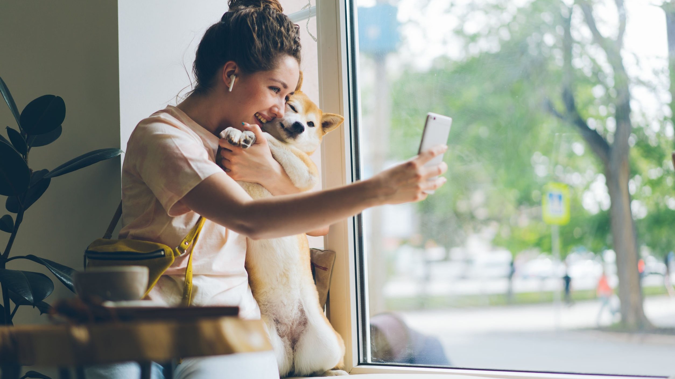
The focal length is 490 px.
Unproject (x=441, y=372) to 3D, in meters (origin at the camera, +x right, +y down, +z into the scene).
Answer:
(0.31, 0.54, 1.43)

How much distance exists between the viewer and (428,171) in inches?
34.8

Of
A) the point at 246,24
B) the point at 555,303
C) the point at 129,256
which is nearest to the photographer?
the point at 129,256

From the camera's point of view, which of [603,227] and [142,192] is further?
[603,227]

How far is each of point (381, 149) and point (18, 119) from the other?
3.54 feet

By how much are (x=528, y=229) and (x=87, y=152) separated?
4.53 ft

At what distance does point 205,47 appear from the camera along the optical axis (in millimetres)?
1231

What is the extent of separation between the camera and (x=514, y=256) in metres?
1.44

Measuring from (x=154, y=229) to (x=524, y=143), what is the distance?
1068mm

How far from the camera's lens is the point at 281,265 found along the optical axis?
1271mm

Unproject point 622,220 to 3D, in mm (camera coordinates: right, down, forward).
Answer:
(781, 85, 1330)

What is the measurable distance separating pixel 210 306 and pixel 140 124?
1.96 feet

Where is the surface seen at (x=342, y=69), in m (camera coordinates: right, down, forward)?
(0.02, -0.40, 1.62)

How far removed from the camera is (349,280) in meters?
1.56

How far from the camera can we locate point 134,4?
152cm

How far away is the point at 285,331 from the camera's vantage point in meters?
1.27

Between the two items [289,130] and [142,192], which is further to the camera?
[289,130]

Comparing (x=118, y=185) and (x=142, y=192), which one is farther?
(x=118, y=185)

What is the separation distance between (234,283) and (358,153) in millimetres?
681

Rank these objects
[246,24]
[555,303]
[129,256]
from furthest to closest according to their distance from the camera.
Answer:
[555,303], [246,24], [129,256]

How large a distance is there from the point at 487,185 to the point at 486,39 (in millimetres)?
458

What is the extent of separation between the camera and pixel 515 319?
146 centimetres

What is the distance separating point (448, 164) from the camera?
61.4 inches
